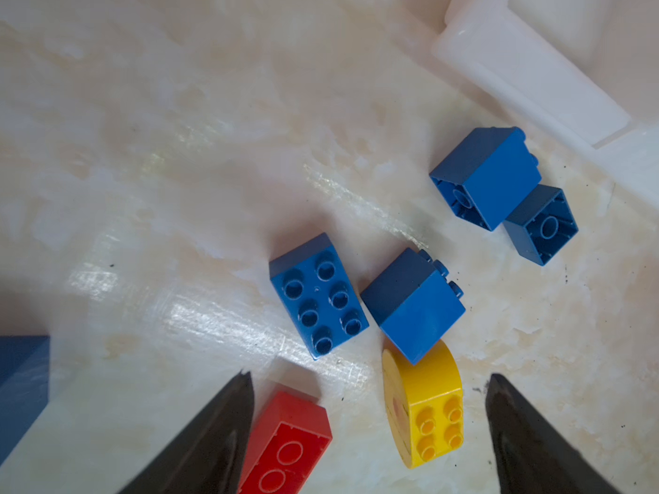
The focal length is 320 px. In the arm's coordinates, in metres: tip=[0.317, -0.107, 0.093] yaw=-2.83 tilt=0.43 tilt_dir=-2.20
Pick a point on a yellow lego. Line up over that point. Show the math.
Yellow lego: at (424, 387)
Spot straight below the gripper: (327, 296)
Offset right in the image ≈ 0.045 m
Offset up in the image ≈ -0.048 m
Image right, in the arm's axes = (cos(yaw), sin(yaw)) = (cos(-2.83), sin(-2.83)) = (-0.952, -0.307)
Image up, in the arm's axes = (-sin(yaw), cos(yaw)) = (0.307, -0.952)
Move = offset right * image right + offset up * image up = 0.045 * (-0.952, -0.307) + (-0.048) * (0.307, -0.952) = (-0.058, 0.032) m
Goal = tip + move = (0.317, -0.107) + (-0.058, 0.032) = (0.259, -0.075) m
Length of the move = sqrt((-0.058)^2 + 0.032^2) = 0.066 m
Lined up to begin with (within 0.02 m)? 0.066 >= 0.02, so no
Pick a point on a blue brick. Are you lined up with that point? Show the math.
Blue brick: at (411, 301)
Spot straight below the gripper: (327, 296)
Offset right in the image ≈ 0.039 m
Offset up in the image ≈ -0.003 m
Image right, in the arm's axes = (cos(yaw), sin(yaw)) = (cos(-2.83), sin(-2.83)) = (-0.952, -0.307)
Image up, in the arm's axes = (-sin(yaw), cos(yaw)) = (0.307, -0.952)
Move = offset right * image right + offset up * image up = 0.039 * (-0.952, -0.307) + (-0.003) * (0.307, -0.952) = (-0.038, -0.009) m
Goal = tip + move = (0.317, -0.107) + (-0.038, -0.009) = (0.279, -0.116) m
Length of the move = sqrt((-0.038)^2 + (-0.009)^2) = 0.039 m
Lined up (within 0.02 m)? 0.039 >= 0.02, so no
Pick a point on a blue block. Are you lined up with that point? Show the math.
Blue block: at (486, 176)
Spot straight below the gripper: (327, 296)
Offset right in the image ≈ 0.077 m
Offset up in the image ≈ 0.052 m
Image right, in the arm's axes = (cos(yaw), sin(yaw)) = (cos(-2.83), sin(-2.83)) = (-0.952, -0.307)
Image up, in the arm's axes = (-sin(yaw), cos(yaw)) = (0.307, -0.952)
Move = offset right * image right + offset up * image up = 0.077 * (-0.952, -0.307) + 0.052 * (0.307, -0.952) = (-0.057, -0.073) m
Goal = tip + move = (0.317, -0.107) + (-0.057, -0.073) = (0.260, -0.180) m
Length of the move = sqrt((-0.057)^2 + (-0.073)^2) = 0.093 m
Lined up (within 0.02 m)? 0.093 >= 0.02, so no
